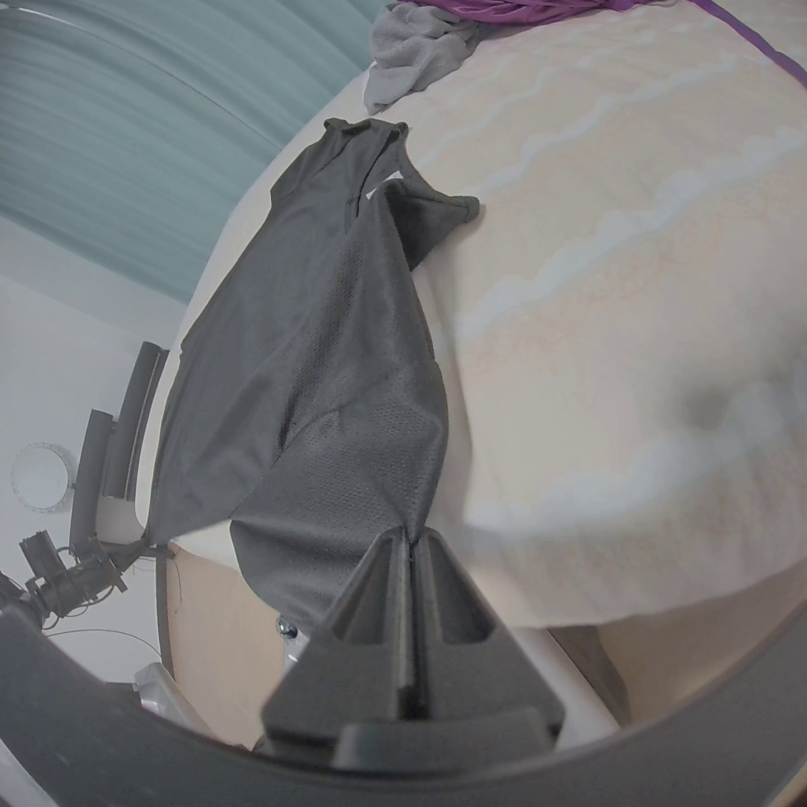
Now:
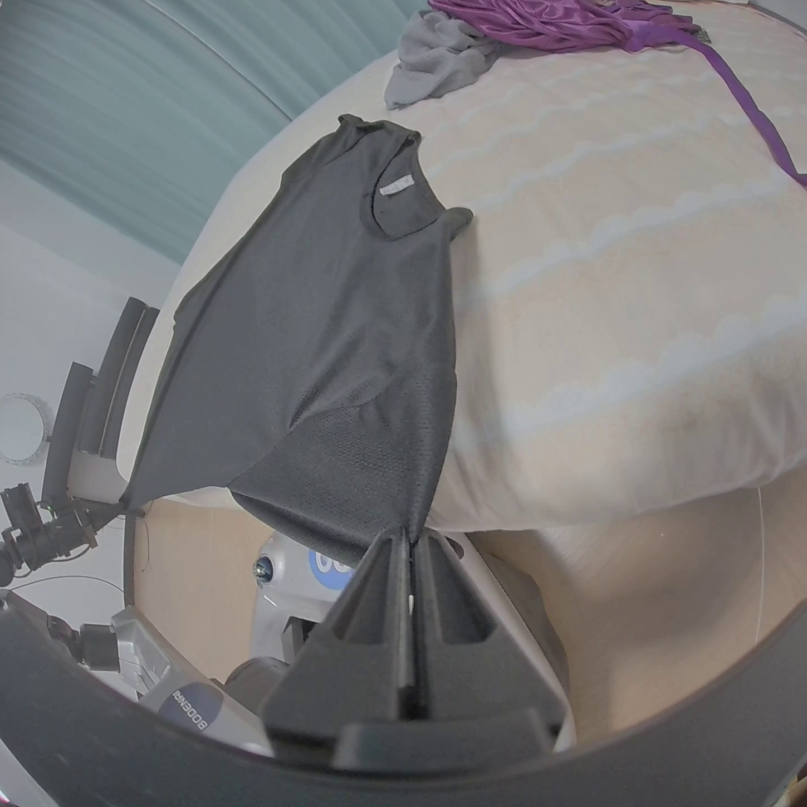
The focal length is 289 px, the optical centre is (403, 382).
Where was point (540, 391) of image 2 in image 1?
[632, 450]
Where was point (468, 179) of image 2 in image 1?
[470, 159]
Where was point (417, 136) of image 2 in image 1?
[404, 128]
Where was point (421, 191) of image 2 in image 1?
[412, 186]
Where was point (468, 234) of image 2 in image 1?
[477, 228]
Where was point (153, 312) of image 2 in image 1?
[165, 353]
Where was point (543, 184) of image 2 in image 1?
[570, 147]
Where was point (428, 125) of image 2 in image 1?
[414, 115]
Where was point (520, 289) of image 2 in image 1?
[573, 287]
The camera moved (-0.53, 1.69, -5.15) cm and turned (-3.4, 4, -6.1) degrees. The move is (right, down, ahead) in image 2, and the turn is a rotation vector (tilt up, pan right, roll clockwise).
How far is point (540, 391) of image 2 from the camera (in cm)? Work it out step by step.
Match in image 1: (632, 450)
Lens distortion: too large to triangulate
Estimated depth ≈ 12.3 cm
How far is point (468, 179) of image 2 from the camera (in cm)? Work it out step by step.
Match in image 1: (470, 159)
Lens distortion: too large to triangulate
Estimated depth ≈ 19.6 cm
